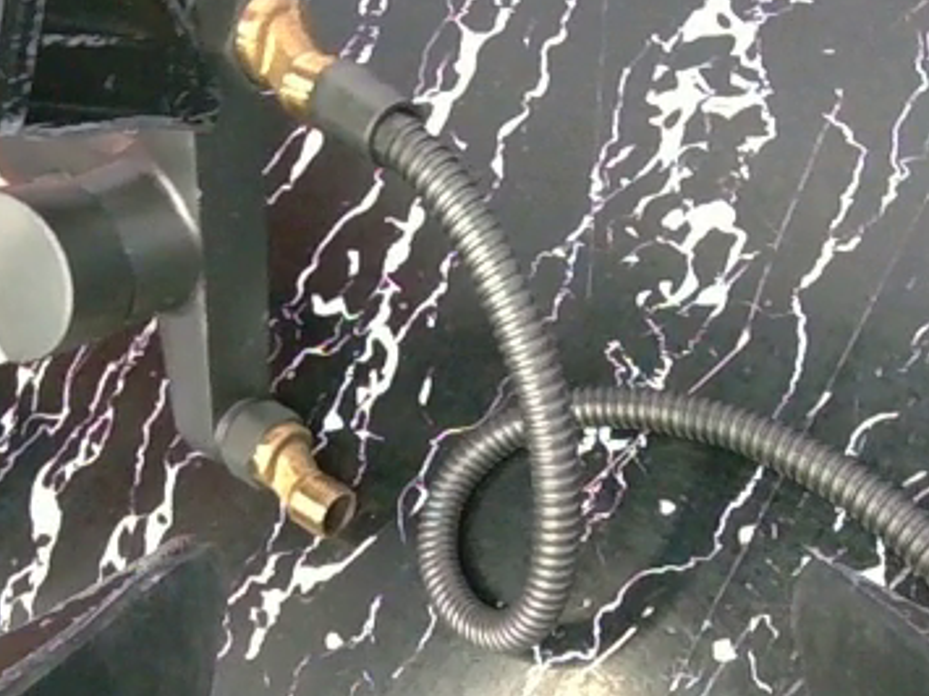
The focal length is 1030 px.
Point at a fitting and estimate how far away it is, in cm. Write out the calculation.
Pixel: (276, 48)
Edges: (256, 81), (310, 27)
Size in pixels = sqrt((310 - 256)**2 + (81 - 27)**2) = 76 px
Real size ~ 2.1 cm
Distance = focal length * real size / size in pixels = 1030 * 2.1 / 76 = 28.5 cm
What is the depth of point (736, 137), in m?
0.359
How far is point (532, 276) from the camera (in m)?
0.374
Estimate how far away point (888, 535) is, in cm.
29.2
